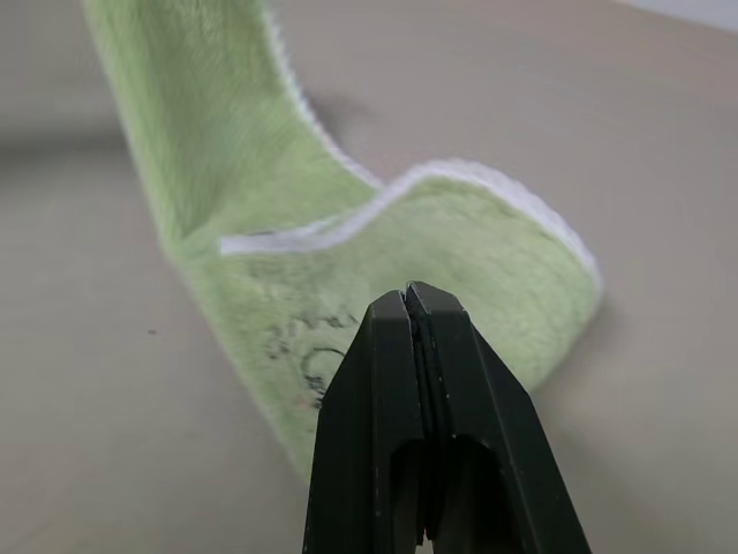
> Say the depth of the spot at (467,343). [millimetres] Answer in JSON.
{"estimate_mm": 71}
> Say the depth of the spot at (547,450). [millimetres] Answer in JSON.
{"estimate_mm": 61}
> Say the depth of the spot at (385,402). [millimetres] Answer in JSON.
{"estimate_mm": 62}
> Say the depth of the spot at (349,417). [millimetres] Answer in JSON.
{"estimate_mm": 63}
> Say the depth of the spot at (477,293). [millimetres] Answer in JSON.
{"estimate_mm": 144}
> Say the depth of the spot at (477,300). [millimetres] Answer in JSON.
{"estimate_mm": 143}
